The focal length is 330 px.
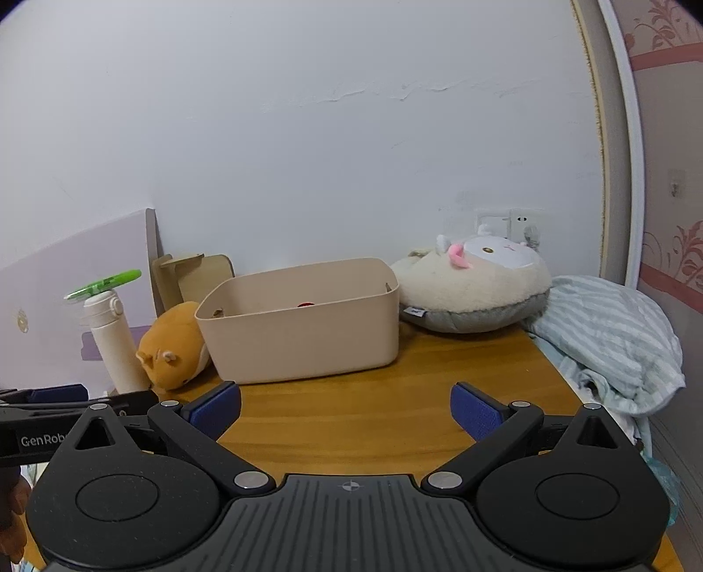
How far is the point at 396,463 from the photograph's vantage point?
0.303 meters

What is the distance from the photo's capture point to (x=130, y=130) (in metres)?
0.622

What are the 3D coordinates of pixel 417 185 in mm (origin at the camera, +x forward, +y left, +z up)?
(675, -142, 267)

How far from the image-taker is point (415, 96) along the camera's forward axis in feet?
1.945

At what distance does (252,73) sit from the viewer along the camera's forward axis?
0.578 metres

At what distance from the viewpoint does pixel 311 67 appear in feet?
1.884

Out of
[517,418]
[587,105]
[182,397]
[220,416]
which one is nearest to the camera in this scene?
[517,418]

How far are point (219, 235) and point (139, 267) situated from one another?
0.227m

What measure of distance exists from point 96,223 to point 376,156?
81.1 centimetres

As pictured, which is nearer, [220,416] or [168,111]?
[220,416]

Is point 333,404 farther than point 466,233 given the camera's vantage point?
No

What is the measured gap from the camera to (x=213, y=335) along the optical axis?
0.412 metres

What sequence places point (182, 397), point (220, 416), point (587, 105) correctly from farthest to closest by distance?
1. point (587, 105)
2. point (182, 397)
3. point (220, 416)

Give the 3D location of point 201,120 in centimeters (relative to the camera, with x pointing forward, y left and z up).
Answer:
(62.2, 35.4, 44.1)

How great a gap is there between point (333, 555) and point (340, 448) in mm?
317

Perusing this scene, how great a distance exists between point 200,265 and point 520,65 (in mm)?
898

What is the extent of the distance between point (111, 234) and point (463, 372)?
87.4cm

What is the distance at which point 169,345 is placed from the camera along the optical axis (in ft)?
1.392

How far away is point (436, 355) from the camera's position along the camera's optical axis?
1.567 feet

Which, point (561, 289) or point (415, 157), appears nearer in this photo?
point (561, 289)

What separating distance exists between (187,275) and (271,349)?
0.446 metres

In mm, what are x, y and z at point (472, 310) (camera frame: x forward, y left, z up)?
(452, -173, -4)

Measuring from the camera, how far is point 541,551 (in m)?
0.034
